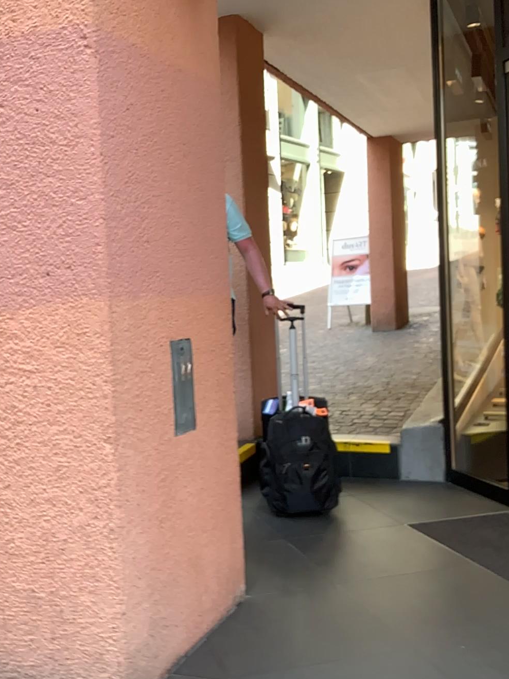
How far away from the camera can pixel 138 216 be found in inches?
95.1

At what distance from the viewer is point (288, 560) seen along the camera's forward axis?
3.48 meters

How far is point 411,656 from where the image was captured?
255 centimetres

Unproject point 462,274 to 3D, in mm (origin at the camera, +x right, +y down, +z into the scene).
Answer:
(1116, -349, 4510)

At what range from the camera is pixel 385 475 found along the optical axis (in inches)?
196

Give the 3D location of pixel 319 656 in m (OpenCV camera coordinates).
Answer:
(0.20, 0.98, 2.57)

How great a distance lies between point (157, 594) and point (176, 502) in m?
0.29

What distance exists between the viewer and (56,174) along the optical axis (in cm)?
224

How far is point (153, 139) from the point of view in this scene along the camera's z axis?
2513 millimetres

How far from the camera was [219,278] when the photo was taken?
3.00m

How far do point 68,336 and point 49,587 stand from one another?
72 centimetres

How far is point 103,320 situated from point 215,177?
2.94 ft

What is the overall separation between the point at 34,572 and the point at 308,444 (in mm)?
2003

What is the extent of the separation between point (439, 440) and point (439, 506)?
21.3 inches

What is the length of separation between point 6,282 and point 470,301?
2.88 meters

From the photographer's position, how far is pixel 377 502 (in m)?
4.46

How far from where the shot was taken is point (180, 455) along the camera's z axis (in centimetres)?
266

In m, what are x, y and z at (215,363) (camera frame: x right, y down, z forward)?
(-0.14, 0.08, 2.94)
